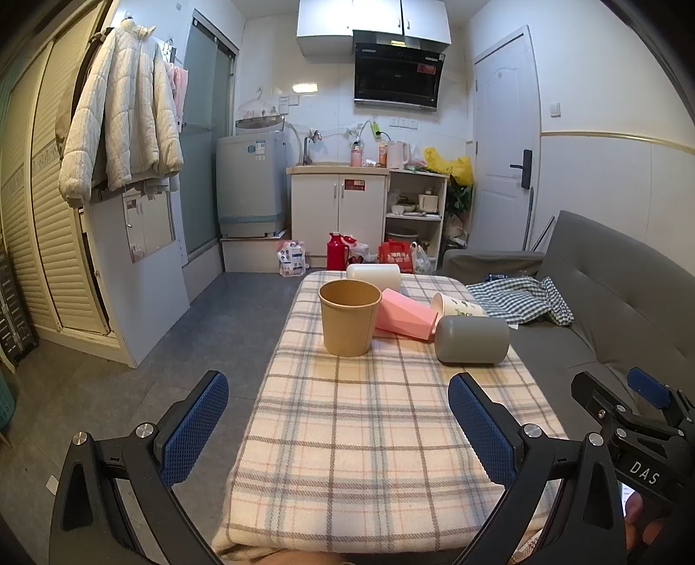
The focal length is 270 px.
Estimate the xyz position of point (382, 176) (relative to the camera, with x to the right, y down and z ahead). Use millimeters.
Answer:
(323, -875, 1787)

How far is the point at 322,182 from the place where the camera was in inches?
71.52

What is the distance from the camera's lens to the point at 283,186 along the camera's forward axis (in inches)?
75.13

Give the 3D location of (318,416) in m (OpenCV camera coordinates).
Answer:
(-0.022, 0.134, 0.280)

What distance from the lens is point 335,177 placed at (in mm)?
1798

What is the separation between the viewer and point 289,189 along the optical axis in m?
2.019

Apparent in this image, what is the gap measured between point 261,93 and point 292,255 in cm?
155.7

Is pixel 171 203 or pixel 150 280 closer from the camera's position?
pixel 150 280

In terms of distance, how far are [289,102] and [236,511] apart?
8.347 ft

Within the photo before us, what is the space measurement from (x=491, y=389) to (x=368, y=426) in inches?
7.17

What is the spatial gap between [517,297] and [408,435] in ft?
2.976

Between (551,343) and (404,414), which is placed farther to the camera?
(551,343)

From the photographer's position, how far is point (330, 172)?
178.3 centimetres

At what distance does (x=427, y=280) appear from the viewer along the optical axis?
0.637m

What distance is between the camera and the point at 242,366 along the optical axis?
108.4 cm

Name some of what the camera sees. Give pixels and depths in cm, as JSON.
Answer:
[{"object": "brown paper cup", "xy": [349, 316], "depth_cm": 34.3}, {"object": "washing machine", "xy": [250, 187], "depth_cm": 173.7}, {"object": "plaid-covered table", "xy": [369, 417], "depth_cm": 28.0}, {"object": "grey cup", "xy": [472, 339], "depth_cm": 33.0}, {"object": "pink cup", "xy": [405, 314], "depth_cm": 40.2}, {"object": "white printed cup", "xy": [456, 304], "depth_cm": 40.0}]

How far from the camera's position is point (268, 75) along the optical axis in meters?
1.715

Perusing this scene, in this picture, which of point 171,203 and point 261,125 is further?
point 261,125
